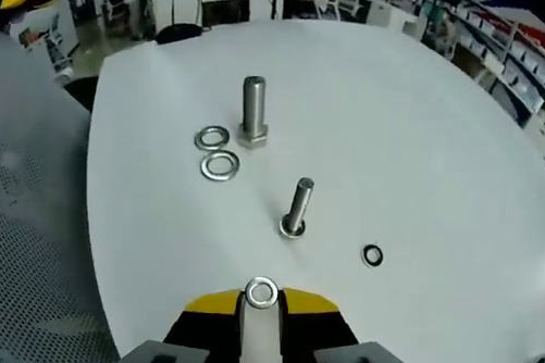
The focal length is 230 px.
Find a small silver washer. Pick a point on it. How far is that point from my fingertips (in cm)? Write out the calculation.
Where the fingertips would meet: at (271, 283), depth ≈ 12.8 cm
Small silver washer: at (218, 177), depth ≈ 19.7 cm
Forward = object depth - fingertip depth = 19.7 - 12.8 = 6.9 cm
Right of the fingertips ≈ -4.1 cm
Down from the fingertips ≈ -6.6 cm
Distance = √(forward² + right² + down²) = √(6.9² + (-4.1)² + (-6.6)²) = 10.4 cm
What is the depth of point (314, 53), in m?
0.376
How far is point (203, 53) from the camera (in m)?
0.365
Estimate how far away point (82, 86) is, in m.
0.664
